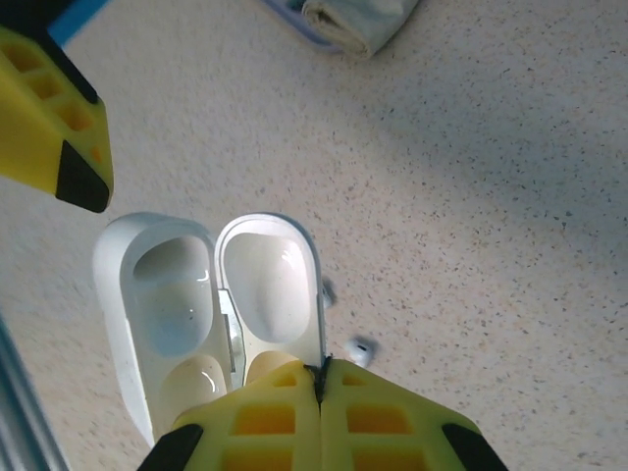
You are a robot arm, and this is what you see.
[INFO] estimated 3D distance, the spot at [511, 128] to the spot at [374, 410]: 31.8 cm
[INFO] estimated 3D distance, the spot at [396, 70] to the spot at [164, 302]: 35.0 cm
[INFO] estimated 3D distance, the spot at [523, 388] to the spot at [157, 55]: 51.0 cm
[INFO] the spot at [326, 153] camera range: 36.1 cm
